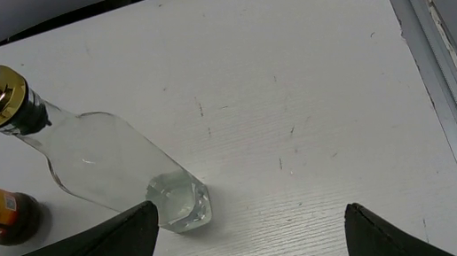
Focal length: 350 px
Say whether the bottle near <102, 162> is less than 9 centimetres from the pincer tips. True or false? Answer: False
